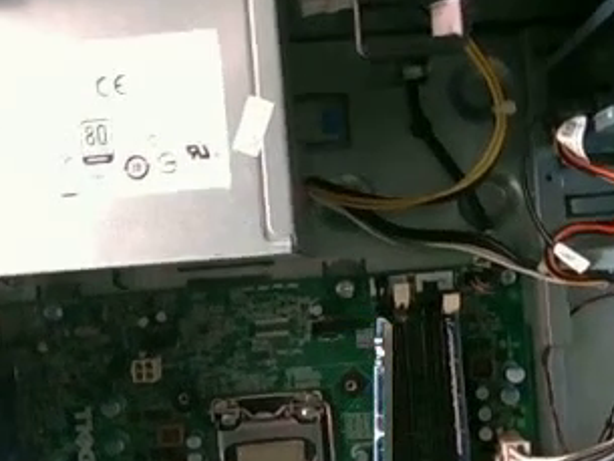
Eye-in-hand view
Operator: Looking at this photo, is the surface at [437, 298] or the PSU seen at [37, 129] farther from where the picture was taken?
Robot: the surface at [437, 298]
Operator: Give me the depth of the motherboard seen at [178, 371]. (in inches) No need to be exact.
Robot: 14 inches
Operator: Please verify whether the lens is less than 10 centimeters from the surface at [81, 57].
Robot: nope
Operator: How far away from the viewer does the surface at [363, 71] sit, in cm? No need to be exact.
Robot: 37 centimeters
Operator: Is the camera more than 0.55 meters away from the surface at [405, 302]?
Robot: nope
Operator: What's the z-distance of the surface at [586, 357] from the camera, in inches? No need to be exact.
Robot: 14 inches
